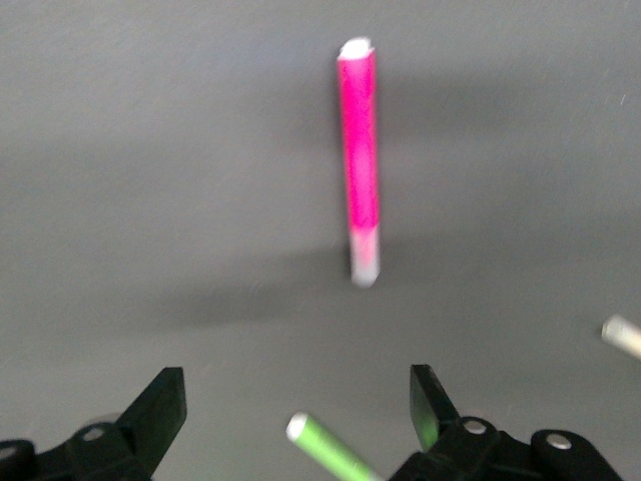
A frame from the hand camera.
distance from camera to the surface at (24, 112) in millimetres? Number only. 200
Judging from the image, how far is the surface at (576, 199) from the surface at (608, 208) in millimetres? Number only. 23
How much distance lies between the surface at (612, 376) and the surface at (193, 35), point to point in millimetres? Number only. 380
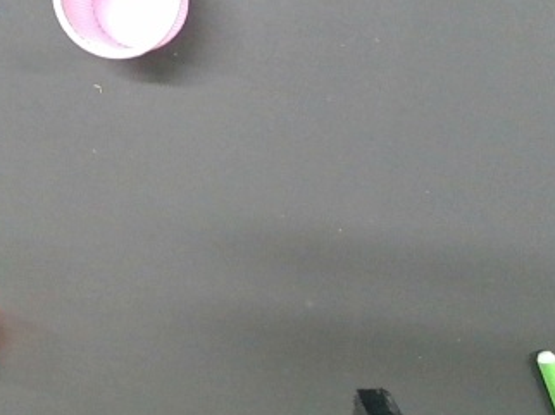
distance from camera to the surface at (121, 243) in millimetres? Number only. 589
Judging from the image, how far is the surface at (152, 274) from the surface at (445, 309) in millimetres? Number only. 262
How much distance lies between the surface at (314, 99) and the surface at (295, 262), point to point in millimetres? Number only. 144
